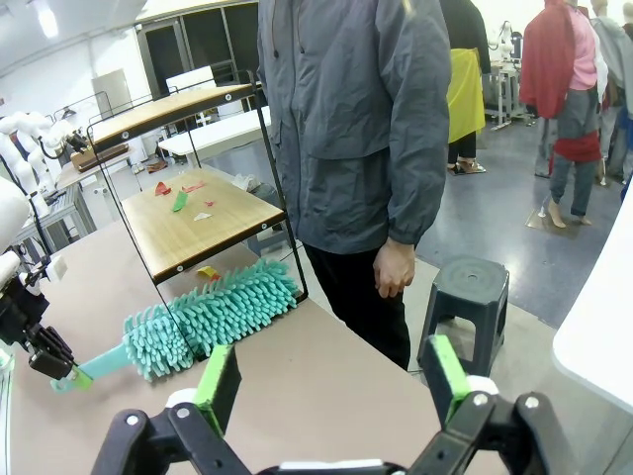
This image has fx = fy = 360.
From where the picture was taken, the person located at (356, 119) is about 0.55 meters away.
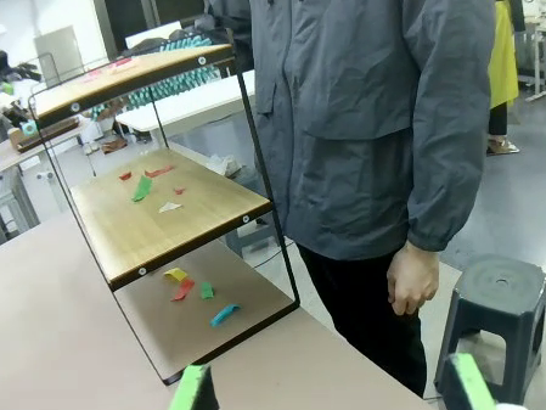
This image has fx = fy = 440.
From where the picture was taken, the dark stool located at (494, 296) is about 1.08 meters away.
